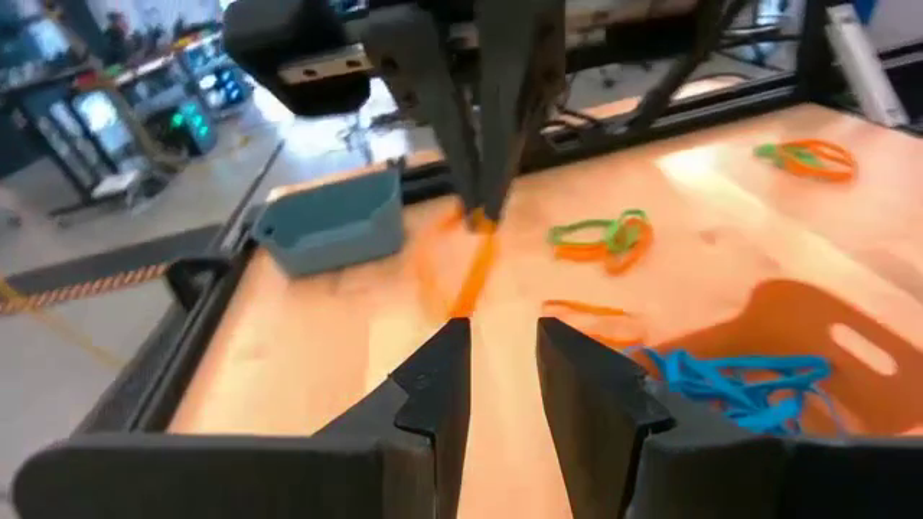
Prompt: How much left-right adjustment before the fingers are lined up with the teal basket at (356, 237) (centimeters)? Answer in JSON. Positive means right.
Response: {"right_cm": -12.0}

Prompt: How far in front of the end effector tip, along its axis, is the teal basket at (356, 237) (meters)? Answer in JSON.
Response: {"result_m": 0.352}

